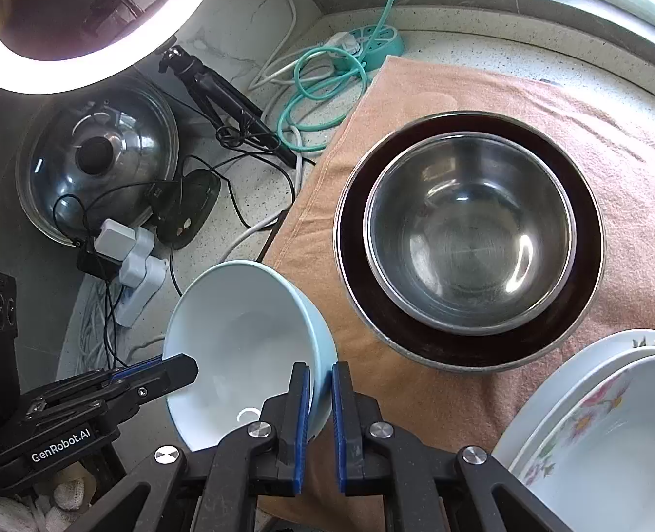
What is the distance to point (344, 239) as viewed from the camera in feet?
0.526

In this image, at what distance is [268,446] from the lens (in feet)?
0.227

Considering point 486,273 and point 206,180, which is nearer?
point 486,273

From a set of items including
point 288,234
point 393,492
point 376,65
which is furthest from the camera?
point 376,65

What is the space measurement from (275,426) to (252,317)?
9.2 cm

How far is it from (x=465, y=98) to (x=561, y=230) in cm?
19.5

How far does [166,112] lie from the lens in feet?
1.407

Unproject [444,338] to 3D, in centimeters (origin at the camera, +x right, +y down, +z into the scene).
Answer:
(5.6, 3.4, 13.3)

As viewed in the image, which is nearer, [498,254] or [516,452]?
[516,452]

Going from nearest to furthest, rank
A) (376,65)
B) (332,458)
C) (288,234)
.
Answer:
1. (332,458)
2. (288,234)
3. (376,65)

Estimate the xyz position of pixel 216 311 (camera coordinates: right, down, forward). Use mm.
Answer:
(-65, 26, 166)

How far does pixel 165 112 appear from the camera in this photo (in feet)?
1.417

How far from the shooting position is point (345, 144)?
0.270 m

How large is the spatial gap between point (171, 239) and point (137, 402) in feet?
1.061

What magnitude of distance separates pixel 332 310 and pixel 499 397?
13.6 centimetres

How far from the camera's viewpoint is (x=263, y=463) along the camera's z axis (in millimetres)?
64

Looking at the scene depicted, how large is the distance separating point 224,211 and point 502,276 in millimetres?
340

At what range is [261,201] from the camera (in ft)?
1.166

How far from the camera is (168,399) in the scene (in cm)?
14.4

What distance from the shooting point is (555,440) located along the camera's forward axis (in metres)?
0.090

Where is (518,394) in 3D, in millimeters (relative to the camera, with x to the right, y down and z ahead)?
(121, 77, 148)

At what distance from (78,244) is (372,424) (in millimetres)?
445

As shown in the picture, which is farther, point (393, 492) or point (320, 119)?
point (320, 119)
